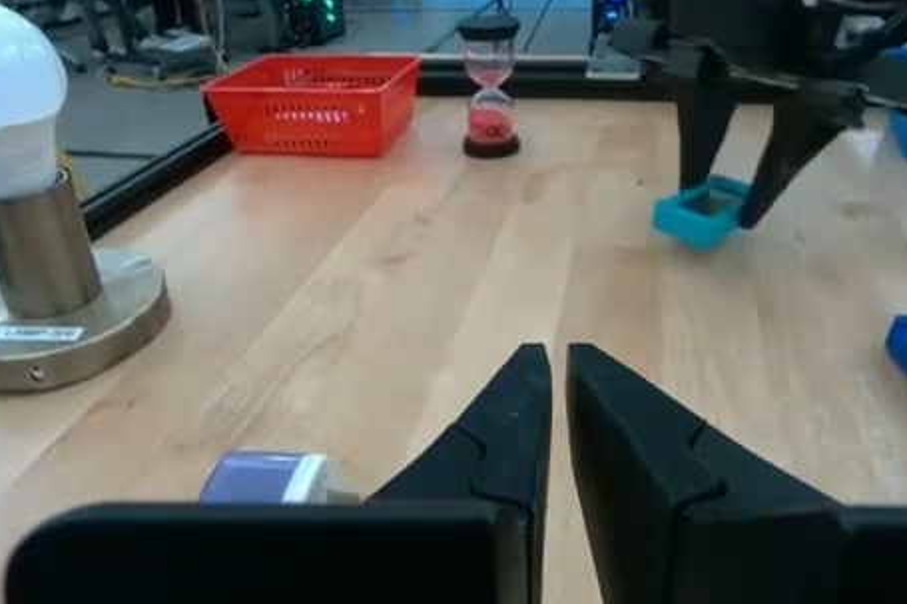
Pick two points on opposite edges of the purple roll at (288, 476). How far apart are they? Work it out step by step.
Real size ≈ 3.8 cm
Edge pixels: (210, 476), (333, 476)
Size in pixels = 333 − 210 = 123 px
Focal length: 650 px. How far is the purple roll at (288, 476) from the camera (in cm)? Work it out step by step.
Distance from the camera = focal length × real size ÷ size in pixels = 650 × 3.8 ÷ 123 = 20.1 cm
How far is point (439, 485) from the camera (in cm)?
6.1
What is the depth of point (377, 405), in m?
0.268
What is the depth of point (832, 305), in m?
0.313
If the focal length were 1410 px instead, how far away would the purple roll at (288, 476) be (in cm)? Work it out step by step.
Distance from the camera = focal length × real size ÷ size in pixels = 1410 × 3.8 ÷ 123 = 43.6 cm
